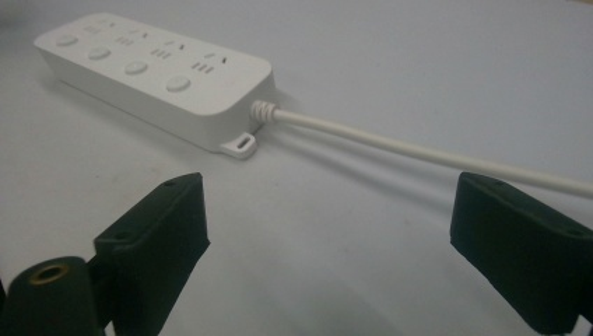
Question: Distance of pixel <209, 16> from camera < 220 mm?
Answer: no

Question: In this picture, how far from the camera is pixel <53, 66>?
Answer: 248 mm

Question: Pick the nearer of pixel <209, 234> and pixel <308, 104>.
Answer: pixel <209, 234>

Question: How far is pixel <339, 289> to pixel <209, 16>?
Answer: 321 mm

